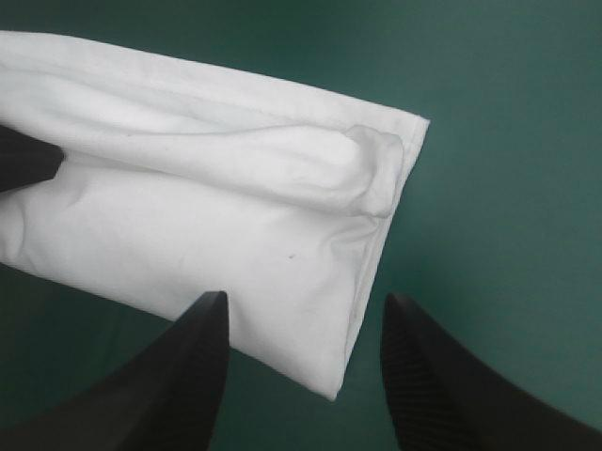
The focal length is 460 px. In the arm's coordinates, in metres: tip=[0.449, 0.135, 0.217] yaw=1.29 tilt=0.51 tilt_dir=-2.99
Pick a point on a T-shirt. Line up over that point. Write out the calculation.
T-shirt: pixel (189, 216)
Where the gripper would land: (350, 292)
Error right in the picture ≈ -0.088 m
Error up in the picture ≈ 0.036 m
Picture right, in the arm's axes = (cos(yaw), sin(yaw)) = (cos(1.29), sin(1.29)) = (0.277, 0.961)
Picture up, in the arm's axes = (-sin(yaw), cos(yaw)) = (-0.961, 0.277)
Move = error right × picture right + error up × picture up = -0.088 × (0.277, 0.961) + 0.036 × (-0.961, 0.277) = (-0.059, -0.075) m
Target = tip + move = (0.449, 0.135) + (-0.059, -0.075) = (0.390, 0.060) m
Distance to move = √((-0.059)² + (-0.075)²) = 0.095 m
Lined up already (within 0.02 m)? 0.095 ≥ 0.02, so no
